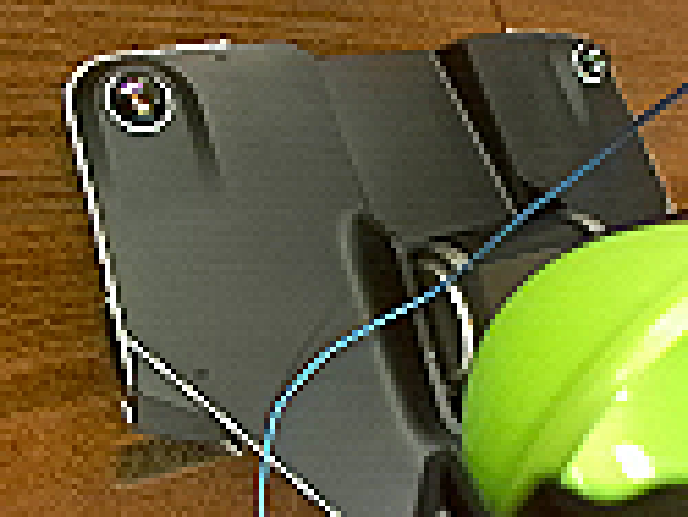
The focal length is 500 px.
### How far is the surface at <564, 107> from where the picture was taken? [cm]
60.6

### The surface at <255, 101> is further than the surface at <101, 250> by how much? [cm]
7.5

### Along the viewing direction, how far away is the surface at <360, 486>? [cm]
40.4

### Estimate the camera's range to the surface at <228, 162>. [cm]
45.5

